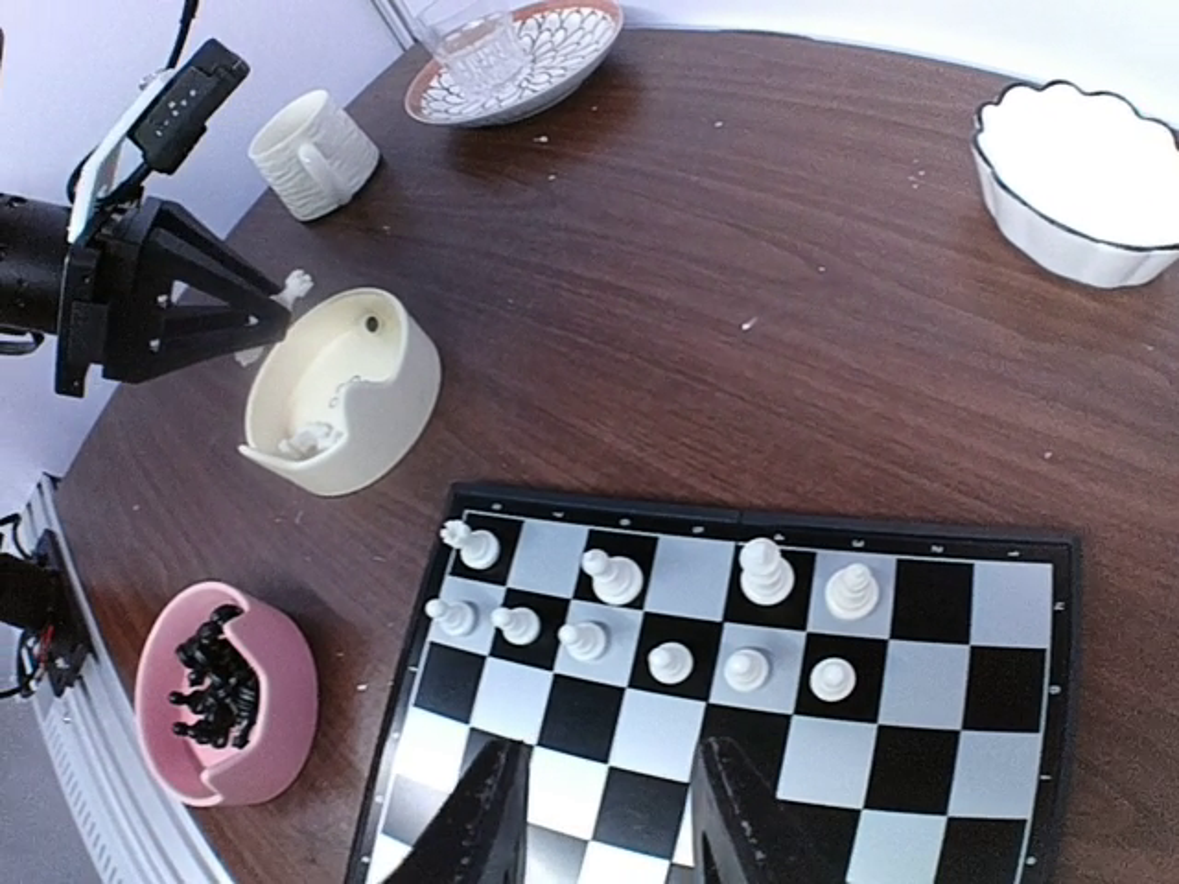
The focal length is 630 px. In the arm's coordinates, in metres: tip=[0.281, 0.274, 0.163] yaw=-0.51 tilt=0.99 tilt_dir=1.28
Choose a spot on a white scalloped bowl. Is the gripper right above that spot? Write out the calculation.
White scalloped bowl: pixel (1087, 175)
Spot straight below the gripper: (738, 766)
Gap right in the picture ~ 0.255 m
Gap up in the picture ~ 0.261 m
Picture right, in the arm's axes = (cos(yaw), sin(yaw)) = (cos(-0.51), sin(-0.51)) = (0.873, -0.488)
Picture up, in the arm's axes = (-sin(yaw), cos(yaw)) = (0.488, 0.873)
Move = gap right * picture right + gap up * picture up = 0.255 * (0.873, -0.488) + 0.261 * (0.488, 0.873) = (0.350, 0.103) m
Target = tip + move = (0.281, 0.274) + (0.350, 0.103) = (0.631, 0.377) m
Length of the move = sqrt(0.350**2 + 0.103**2) = 0.365 m
Lined up (within 0.02 m)? 0.365 >= 0.02, so no
